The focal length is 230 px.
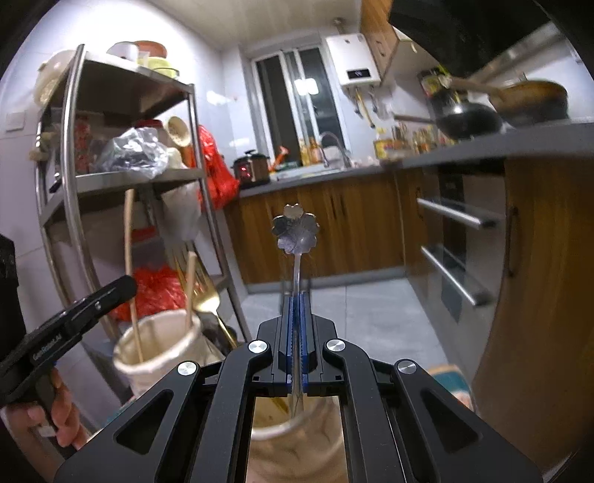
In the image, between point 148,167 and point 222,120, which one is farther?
point 222,120

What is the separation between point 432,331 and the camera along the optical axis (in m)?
0.912

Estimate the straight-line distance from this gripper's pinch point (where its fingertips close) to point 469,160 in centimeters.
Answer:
57.4

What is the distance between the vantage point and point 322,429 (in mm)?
107

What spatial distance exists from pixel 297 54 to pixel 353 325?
2465 millimetres

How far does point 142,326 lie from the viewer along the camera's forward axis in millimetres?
162

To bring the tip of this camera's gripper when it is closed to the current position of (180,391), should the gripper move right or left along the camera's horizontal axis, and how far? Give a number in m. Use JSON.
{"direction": "left", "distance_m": 0.037}

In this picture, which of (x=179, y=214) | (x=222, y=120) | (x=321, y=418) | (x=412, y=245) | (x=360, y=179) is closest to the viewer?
(x=321, y=418)

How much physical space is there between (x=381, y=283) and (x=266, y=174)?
1.161 meters

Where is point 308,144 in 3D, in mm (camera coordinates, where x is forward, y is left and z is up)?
(1966, -103, 929)

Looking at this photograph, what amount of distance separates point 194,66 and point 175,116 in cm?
69.8

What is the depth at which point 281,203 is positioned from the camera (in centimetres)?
150.5

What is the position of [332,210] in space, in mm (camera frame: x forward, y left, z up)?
(1457, -223, 227)

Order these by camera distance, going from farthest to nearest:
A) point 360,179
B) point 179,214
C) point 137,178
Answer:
point 360,179 → point 179,214 → point 137,178

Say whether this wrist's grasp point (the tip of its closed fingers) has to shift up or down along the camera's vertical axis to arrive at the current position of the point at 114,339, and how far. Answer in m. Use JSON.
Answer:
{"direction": "down", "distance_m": 0.172}

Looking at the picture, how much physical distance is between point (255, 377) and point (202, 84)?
201.1 centimetres

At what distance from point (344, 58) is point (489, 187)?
5.910ft

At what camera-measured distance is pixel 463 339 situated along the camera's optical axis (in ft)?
1.860

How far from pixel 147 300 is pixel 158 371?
54.3 centimetres

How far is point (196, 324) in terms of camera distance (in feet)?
0.491

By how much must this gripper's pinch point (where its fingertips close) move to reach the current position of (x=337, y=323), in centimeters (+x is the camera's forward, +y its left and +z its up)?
(107.4, -21.9, -39.2)

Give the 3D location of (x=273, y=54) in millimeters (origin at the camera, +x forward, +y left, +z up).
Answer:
(1767, 248, 2006)

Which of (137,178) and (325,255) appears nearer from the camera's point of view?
(137,178)

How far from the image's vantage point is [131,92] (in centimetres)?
51.0

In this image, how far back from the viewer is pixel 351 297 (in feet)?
4.671

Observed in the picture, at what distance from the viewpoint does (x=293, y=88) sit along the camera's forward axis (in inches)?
73.68

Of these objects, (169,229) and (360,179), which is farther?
(360,179)
